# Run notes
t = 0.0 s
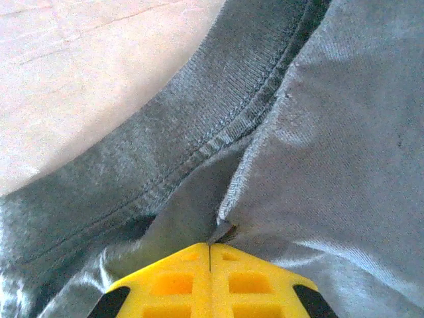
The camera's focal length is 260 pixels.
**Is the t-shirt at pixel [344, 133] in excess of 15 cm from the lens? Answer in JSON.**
{"value": false}

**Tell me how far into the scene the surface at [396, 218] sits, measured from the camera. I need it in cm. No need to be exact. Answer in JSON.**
{"value_cm": 11}

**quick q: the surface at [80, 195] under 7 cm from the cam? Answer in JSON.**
{"value": false}

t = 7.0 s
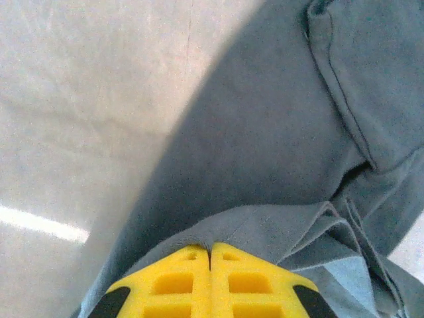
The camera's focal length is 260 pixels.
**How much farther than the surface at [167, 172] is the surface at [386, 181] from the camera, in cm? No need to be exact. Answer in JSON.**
{"value_cm": 4}

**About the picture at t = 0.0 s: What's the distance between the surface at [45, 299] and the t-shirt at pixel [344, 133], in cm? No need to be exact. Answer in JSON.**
{"value_cm": 12}

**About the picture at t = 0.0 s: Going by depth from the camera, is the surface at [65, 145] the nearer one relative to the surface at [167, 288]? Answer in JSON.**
{"value": false}

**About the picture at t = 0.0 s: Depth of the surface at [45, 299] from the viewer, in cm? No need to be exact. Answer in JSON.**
{"value_cm": 9}

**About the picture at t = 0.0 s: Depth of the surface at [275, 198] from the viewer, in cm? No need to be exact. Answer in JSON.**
{"value_cm": 9}

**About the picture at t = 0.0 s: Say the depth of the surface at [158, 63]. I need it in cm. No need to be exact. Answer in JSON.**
{"value_cm": 9}

